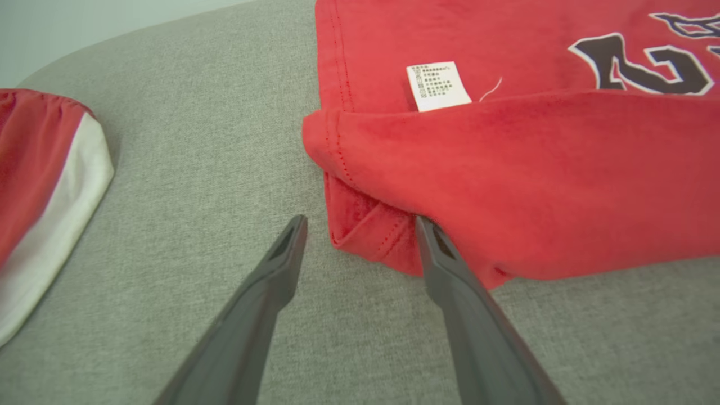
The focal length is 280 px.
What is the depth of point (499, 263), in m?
0.10
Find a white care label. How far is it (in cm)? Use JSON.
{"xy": [436, 85], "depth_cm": 13.5}
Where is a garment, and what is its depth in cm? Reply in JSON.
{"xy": [561, 170], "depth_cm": 11.0}
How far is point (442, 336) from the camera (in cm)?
10.4
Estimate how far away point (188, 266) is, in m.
0.13
